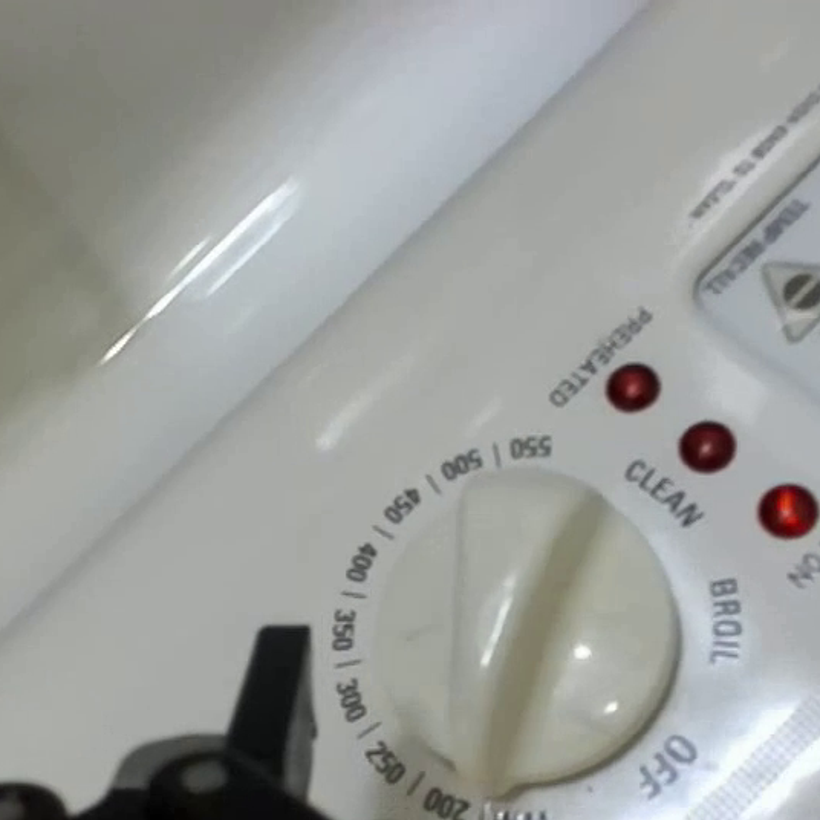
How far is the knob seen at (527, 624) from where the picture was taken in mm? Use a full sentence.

From the lens, the knob seen at (527, 624) is about 182 millimeters away.

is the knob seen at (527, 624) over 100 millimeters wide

No.

